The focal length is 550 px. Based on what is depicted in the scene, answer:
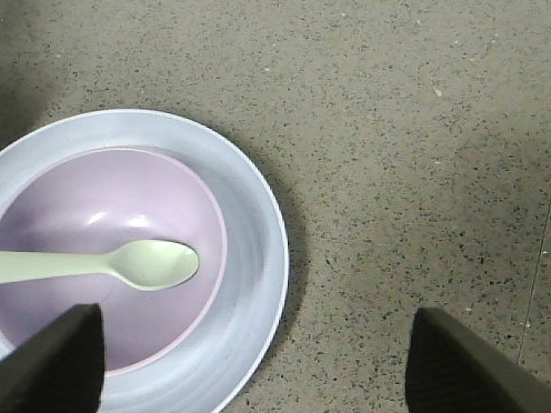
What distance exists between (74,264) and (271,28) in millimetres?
259

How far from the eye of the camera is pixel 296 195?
1.255 ft

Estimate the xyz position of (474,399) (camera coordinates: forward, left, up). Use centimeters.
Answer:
(9.0, -3.2, -3.1)

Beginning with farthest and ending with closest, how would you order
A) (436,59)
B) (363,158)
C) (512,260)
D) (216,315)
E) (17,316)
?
(436,59)
(363,158)
(512,260)
(216,315)
(17,316)

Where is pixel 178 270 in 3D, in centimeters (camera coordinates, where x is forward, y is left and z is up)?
(33.9, 6.0, -4.0)

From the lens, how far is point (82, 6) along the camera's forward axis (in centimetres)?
47.6

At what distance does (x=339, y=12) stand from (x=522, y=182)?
0.202 m

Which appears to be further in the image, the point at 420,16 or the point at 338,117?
the point at 420,16

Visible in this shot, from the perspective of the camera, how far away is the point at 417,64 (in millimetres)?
434

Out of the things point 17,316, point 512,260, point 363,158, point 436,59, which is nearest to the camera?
point 17,316

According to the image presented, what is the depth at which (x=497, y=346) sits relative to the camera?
0.333m

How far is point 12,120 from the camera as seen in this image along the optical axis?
1.369 feet

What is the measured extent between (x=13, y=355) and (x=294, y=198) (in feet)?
0.983

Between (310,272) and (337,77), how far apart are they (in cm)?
16.3

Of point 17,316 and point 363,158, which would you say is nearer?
point 17,316

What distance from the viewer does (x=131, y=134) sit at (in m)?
0.382

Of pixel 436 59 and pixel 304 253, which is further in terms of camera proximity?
pixel 436 59

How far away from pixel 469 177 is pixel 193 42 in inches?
9.47

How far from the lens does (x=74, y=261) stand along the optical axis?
0.306 m

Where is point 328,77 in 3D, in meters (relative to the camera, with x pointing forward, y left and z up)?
(0.430, -0.041, 0.101)

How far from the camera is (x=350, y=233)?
368mm

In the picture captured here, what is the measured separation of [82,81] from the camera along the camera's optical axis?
434mm

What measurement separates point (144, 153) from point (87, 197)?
2.13 inches
